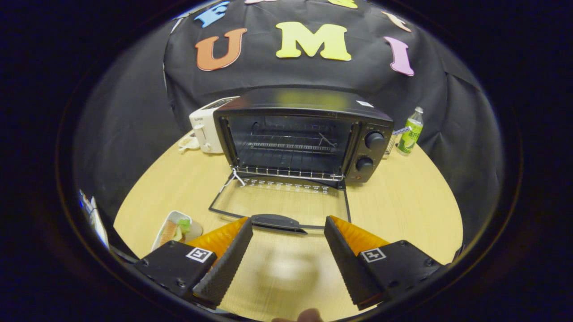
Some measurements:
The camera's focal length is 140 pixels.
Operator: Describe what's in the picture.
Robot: A two-fingered gripper with orange and black fingers faces an open toaster oven on a wooden table, with a white appliance, a bottle and a small container around it and colorful letters on a black cloth behind.
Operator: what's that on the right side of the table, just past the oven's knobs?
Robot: It's a clear bottle with a green label.
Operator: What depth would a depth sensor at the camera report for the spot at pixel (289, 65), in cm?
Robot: 50.0
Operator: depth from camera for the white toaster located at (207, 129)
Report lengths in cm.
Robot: 35.6
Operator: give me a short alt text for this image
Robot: Fisheye view of a gripper in front of an open black toaster oven on a light wood table.
